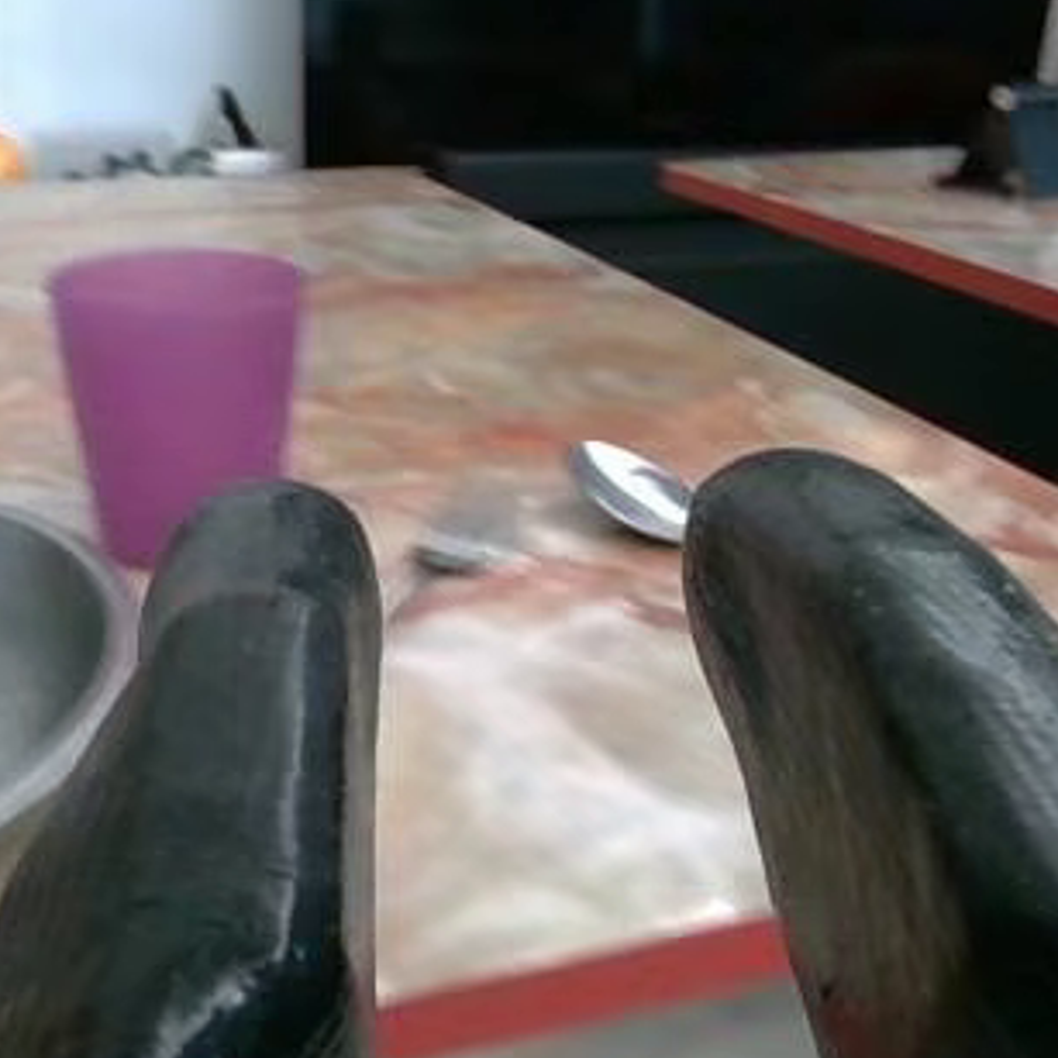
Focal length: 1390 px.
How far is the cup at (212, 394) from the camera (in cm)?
39.1
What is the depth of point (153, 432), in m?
0.367
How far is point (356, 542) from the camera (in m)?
0.092
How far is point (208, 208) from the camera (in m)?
0.920
